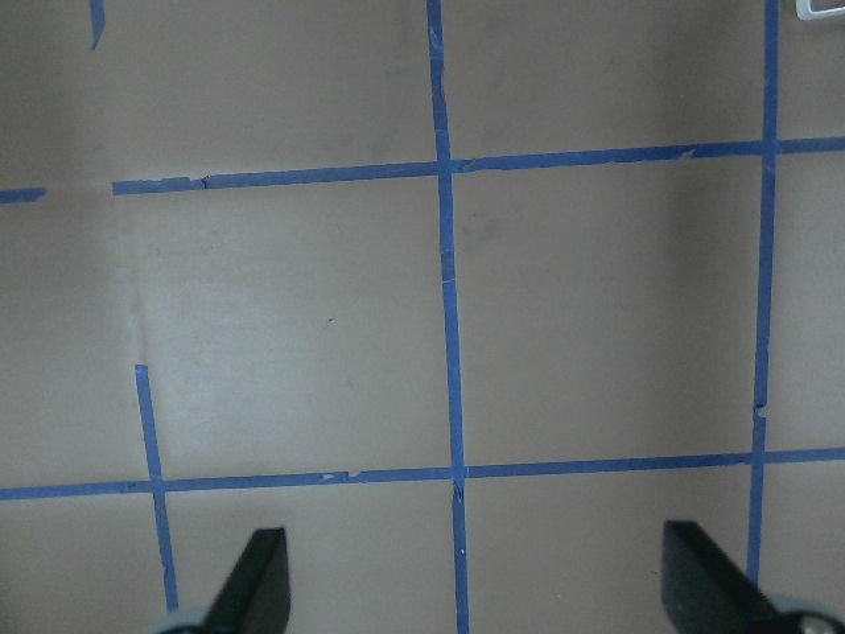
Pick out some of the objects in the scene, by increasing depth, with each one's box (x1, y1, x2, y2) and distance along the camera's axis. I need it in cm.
- blue tape: [779, 137, 845, 155], 44.7 cm
- blue tape: [452, 141, 764, 173], 44.8 cm
- blue tape: [426, 0, 470, 634], 45.3 cm
- blue tape: [112, 162, 437, 195], 45.6 cm
- blue tape: [746, 0, 780, 582], 46.3 cm
- blue tape: [0, 188, 48, 203], 46.6 cm
- blue tape: [764, 448, 845, 464], 48.8 cm
- blue tape: [135, 365, 178, 612], 49.1 cm
- blue tape: [0, 481, 152, 501], 50.5 cm

